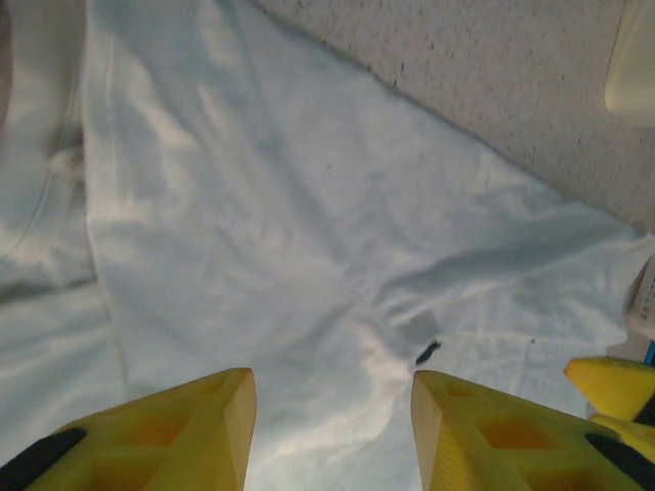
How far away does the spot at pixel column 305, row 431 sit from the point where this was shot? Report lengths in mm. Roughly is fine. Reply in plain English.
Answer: Seen from the camera, the spot at pixel column 305, row 431 lies at a depth of 271 mm.
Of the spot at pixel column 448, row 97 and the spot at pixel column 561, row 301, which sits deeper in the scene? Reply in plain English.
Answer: For the spot at pixel column 448, row 97 versus the spot at pixel column 561, row 301, the deeper object is the spot at pixel column 561, row 301.
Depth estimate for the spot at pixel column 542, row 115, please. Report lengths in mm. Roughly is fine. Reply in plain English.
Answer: The range from the camera to the spot at pixel column 542, row 115 is 345 mm.
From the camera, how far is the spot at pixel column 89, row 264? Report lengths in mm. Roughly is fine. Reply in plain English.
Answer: The spot at pixel column 89, row 264 has a depth from the camera of 178 mm.
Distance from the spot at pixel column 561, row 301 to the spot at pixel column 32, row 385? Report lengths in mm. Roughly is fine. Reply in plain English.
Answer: Going straight from the spot at pixel column 32, row 385 to the spot at pixel column 561, row 301 covers 462 mm.
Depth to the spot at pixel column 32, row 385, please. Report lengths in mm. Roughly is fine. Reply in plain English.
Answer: From the viewpoint of this photo, the spot at pixel column 32, row 385 is 176 mm away.
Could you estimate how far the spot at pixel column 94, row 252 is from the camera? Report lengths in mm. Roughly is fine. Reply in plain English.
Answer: The image puts the spot at pixel column 94, row 252 at a depth of 179 mm.
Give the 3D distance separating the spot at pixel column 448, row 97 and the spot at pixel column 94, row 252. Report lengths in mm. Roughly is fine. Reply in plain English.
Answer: The spot at pixel column 94, row 252 lies at a distance from the spot at pixel column 448, row 97 of about 240 mm.
